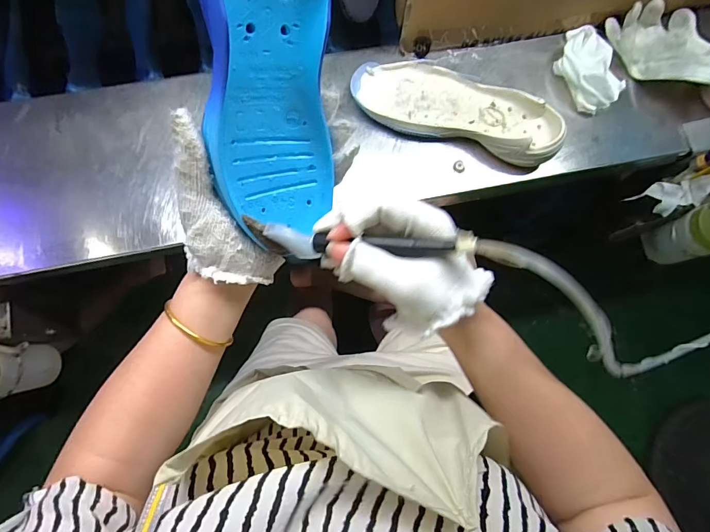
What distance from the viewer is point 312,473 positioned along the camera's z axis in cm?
22.0

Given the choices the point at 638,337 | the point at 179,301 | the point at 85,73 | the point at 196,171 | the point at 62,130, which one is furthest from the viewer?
the point at 638,337

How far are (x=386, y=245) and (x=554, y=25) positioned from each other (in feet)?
1.809

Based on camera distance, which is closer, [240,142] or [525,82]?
[240,142]

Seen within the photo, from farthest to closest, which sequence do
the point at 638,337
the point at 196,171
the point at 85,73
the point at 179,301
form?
1. the point at 638,337
2. the point at 85,73
3. the point at 179,301
4. the point at 196,171

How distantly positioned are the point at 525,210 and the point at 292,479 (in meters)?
1.140

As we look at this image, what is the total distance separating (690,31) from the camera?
1.992 feet

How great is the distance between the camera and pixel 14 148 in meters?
0.537

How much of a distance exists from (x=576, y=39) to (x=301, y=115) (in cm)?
49.2

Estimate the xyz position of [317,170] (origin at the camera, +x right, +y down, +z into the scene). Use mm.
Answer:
(-29, -75, 319)

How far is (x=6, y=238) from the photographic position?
0.518 meters

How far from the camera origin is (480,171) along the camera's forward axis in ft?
1.850

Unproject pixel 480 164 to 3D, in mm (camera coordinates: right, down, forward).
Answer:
(175, -141, 566)

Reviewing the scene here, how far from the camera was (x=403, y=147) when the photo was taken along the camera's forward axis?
1.838 feet

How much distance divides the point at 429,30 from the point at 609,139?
0.297 meters

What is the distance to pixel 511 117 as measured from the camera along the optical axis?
1.811 feet

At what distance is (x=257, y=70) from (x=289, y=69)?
0.022 metres

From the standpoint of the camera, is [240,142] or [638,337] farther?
[638,337]

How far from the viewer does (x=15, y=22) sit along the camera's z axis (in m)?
0.619

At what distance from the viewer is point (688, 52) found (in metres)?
0.601

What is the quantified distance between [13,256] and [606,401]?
1316mm

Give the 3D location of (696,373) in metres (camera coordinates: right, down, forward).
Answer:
(0.913, 0.288, 1.086)
